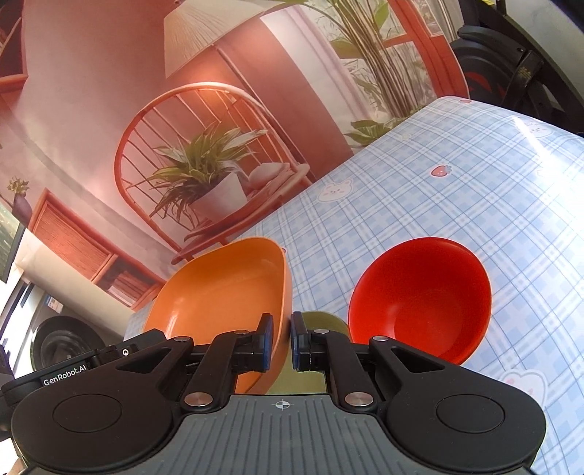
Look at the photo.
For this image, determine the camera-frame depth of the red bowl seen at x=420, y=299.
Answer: 230 millimetres
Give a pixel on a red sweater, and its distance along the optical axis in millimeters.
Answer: not in the image
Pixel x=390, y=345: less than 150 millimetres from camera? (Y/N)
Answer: Y
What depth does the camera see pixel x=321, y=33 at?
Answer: 443 millimetres
